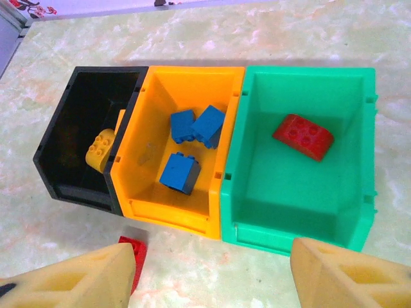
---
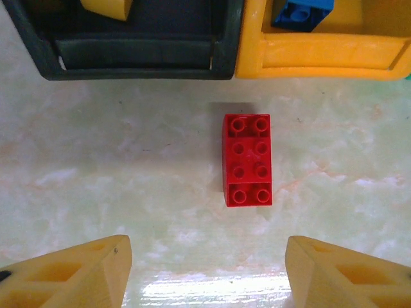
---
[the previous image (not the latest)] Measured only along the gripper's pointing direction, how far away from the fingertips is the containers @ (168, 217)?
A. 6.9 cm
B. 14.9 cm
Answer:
B
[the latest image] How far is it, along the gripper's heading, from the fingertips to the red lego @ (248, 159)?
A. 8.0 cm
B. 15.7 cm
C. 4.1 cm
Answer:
A
